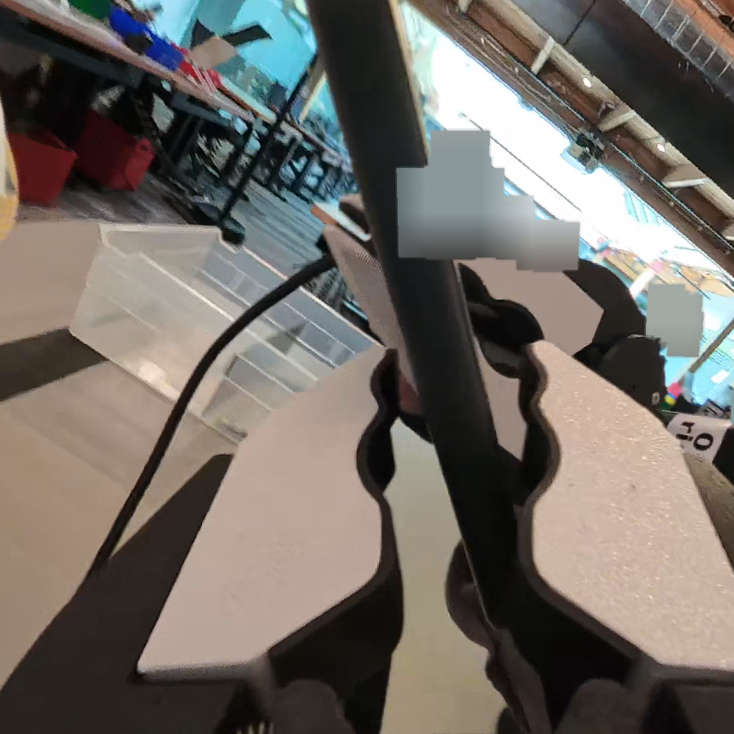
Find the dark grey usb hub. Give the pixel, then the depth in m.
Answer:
[369, 78], 0.074 m

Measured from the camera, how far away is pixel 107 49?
7.902ft

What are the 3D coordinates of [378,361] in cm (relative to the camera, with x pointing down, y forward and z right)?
(0.0, 11.8, 0.4)

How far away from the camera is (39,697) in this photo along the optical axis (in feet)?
0.21

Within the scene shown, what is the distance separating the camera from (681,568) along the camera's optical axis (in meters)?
0.07

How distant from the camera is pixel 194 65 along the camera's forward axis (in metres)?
3.48

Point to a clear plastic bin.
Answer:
[196,308]

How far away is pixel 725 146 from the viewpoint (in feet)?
12.36

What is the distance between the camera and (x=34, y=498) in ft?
1.21

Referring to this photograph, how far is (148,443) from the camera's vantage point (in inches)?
18.41

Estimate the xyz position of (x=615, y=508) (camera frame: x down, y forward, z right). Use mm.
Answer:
(21, 76, 37)

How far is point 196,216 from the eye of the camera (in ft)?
12.82
